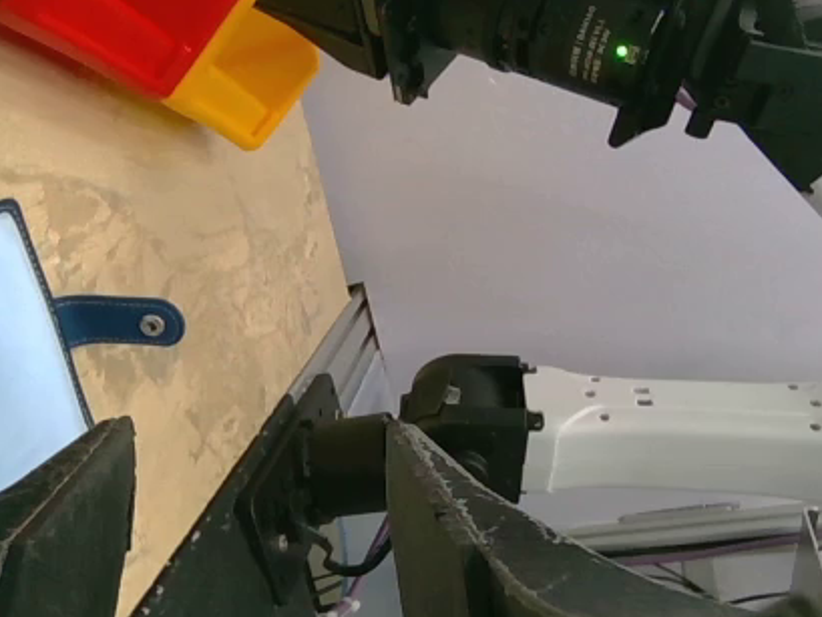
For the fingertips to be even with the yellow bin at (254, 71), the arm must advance 34 cm.
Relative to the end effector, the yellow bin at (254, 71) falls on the left.
